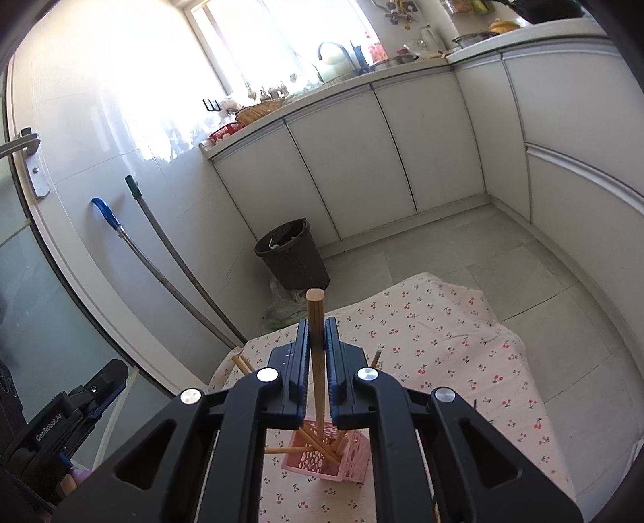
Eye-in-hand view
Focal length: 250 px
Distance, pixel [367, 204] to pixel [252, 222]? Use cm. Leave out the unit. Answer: 56.9
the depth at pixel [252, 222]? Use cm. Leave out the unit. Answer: 121.1
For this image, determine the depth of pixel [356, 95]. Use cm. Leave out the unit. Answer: 84.4
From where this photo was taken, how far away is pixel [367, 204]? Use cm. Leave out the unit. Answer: 112.1
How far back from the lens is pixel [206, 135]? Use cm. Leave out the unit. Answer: 105.5
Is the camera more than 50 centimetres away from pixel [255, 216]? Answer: Yes.
